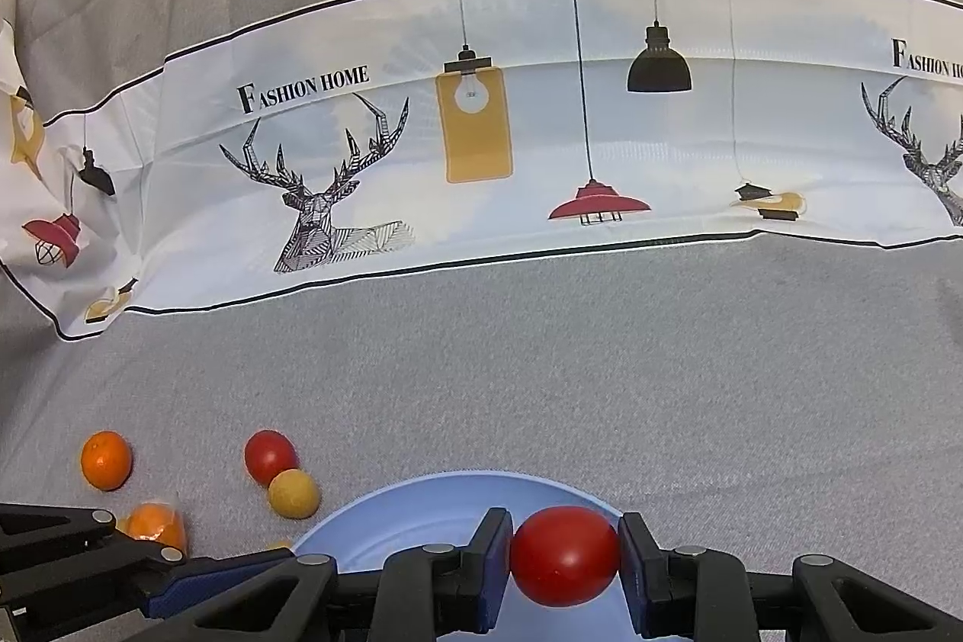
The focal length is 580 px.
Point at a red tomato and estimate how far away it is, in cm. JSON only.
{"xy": [564, 552], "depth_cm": 13.4}
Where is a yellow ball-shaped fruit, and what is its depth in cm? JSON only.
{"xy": [293, 493], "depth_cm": 27.4}
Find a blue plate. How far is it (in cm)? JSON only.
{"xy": [590, 641], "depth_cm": 22.8}
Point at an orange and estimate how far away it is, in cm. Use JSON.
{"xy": [103, 456], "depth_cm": 27.8}
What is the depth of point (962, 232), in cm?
43.0
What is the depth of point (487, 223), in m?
0.45
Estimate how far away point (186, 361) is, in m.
0.37
